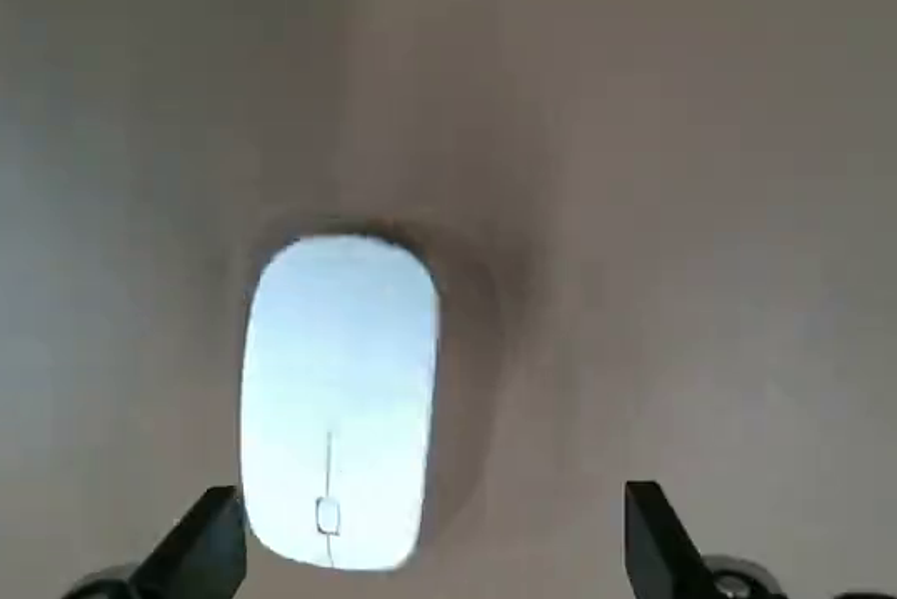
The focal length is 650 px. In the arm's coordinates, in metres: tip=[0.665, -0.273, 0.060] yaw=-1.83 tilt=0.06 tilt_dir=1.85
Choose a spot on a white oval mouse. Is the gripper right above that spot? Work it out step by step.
White oval mouse: pixel (340, 401)
Spot straight below the gripper: (457, 406)
Offset right in the image ~ -0.031 m
Offset up in the image ~ 0.011 m
Image right, in the arm's axes = (cos(yaw), sin(yaw)) = (cos(-1.83), sin(-1.83)) = (-0.256, -0.967)
Image up, in the arm's axes = (-sin(yaw), cos(yaw)) = (0.967, -0.256)
Move = offset right * image right + offset up * image up = -0.031 * (-0.256, -0.967) + 0.011 * (0.967, -0.256) = (0.019, 0.027) m
New position = tip + move = (0.665, -0.273) + (0.019, 0.027) = (0.684, -0.246) m
Length of the move = sqrt(0.019**2 + 0.027**2) = 0.033 m
Lined up (within 0.02 m)? 0.033 >= 0.02, so no
